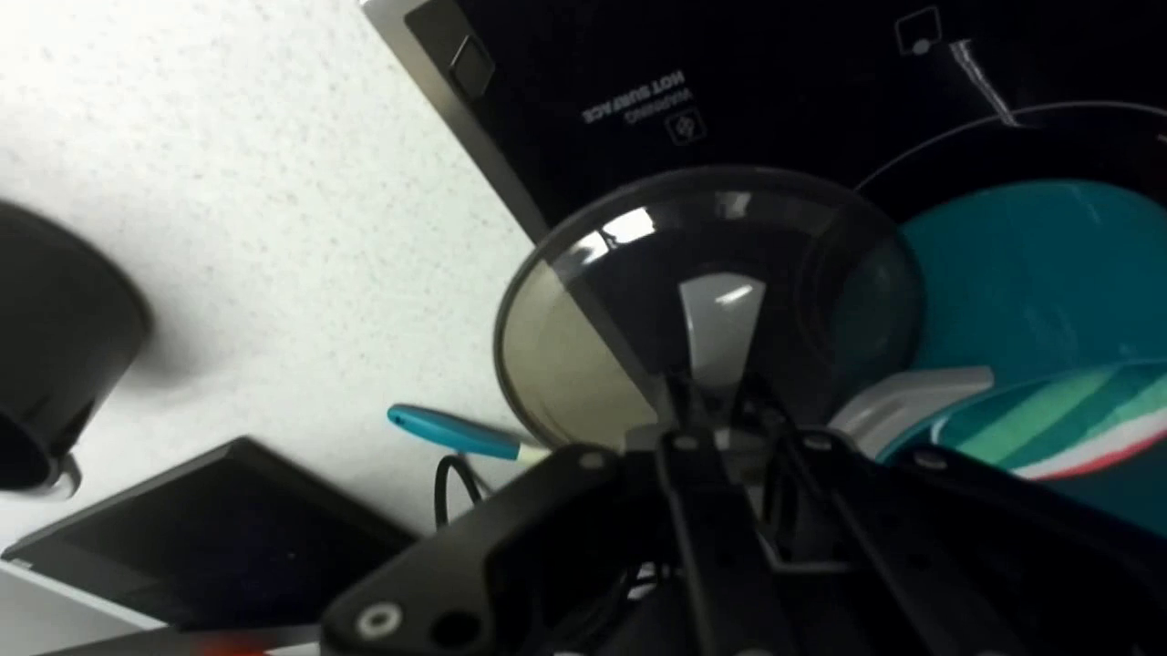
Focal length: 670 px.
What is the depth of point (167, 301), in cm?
31.5
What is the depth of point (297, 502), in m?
0.430
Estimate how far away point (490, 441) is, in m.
0.357
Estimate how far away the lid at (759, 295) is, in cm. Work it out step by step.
Physical size ≈ 11.0 cm
Edge pixels: (497, 327), (918, 277)
Size in the image = √((918 − 497)² + (327 − 277)²) = 424 px
Depth = focal length × physical size / size in the image = 670 × 11.0 / 424 = 17.4 cm
